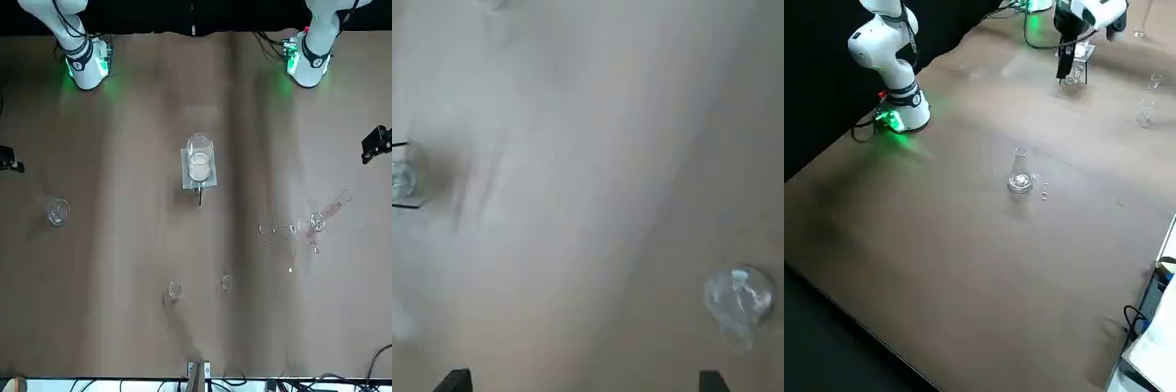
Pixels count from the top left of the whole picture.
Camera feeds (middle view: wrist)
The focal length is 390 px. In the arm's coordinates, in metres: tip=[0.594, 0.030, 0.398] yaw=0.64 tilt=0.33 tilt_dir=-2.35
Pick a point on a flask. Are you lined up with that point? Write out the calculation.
Flask: at (739, 295)
Where the gripper would land: (699, 234)
Offset right in the picture ≈ 0.055 m
Offset up in the picture ≈ -0.081 m
Picture right, in the arm's axes = (cos(yaw), sin(yaw)) = (cos(0.64), sin(0.64)) = (0.802, 0.597)
Picture up, in the arm's axes = (-sin(yaw), cos(yaw)) = (-0.597, 0.802)
Move = offset right · picture right + offset up · picture up = 0.055 · (0.802, 0.597) + (-0.081) · (-0.597, 0.802) = (0.092, -0.032) m
Target = tip + move = (0.594, 0.030) + (0.092, -0.032) = (0.686, -0.002) m
Length of the move = √(0.092² + (-0.032)²) = 0.097 m
Lined up (within 0.02 m)? 0.097 ≥ 0.02, so no
